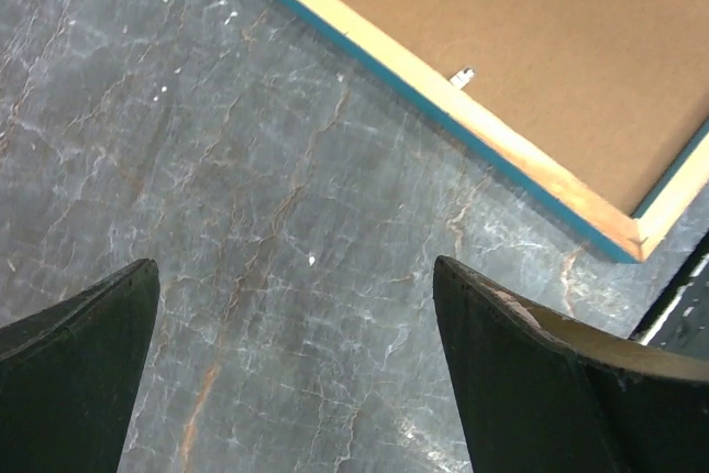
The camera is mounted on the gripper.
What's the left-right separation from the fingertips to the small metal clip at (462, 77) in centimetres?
9.2 cm right
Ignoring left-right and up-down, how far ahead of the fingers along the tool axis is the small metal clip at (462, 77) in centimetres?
14.1 cm
